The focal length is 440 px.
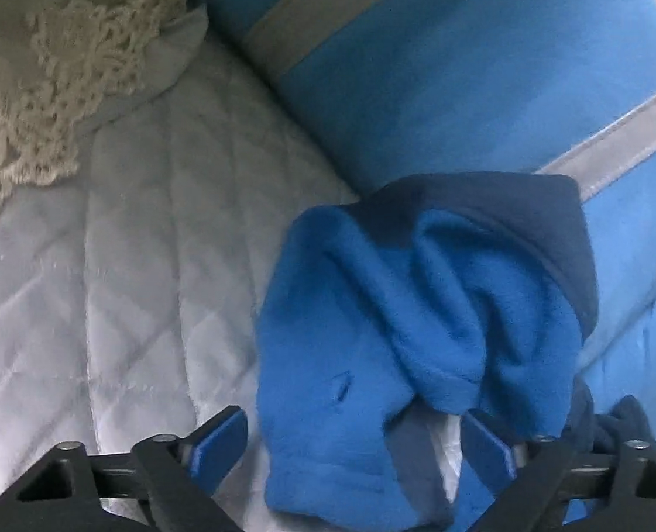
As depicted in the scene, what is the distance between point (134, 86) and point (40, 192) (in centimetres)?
8.8

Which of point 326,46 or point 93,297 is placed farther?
point 326,46

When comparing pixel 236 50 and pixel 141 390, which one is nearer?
pixel 141 390

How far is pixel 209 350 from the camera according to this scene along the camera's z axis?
0.559 ft

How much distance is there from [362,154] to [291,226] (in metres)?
0.089

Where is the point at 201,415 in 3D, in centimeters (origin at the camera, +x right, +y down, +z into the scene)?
(-4.8, 5.5, 15.3)

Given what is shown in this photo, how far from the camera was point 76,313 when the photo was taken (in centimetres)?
13.6

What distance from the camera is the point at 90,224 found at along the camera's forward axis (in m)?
0.157

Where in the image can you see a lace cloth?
(5, 120)

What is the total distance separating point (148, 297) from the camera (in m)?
0.162

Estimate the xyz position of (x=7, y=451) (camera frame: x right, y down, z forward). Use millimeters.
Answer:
(-97, 51, 94)

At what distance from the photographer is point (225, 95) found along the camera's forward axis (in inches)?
10.45

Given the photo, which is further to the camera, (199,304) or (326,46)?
(326,46)

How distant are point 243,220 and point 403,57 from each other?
143mm

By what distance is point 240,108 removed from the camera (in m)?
0.269

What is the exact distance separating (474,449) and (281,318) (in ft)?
0.353

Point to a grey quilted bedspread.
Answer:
[64, 277]

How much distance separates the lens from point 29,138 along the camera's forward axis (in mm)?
146

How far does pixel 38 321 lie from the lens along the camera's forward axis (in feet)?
0.406
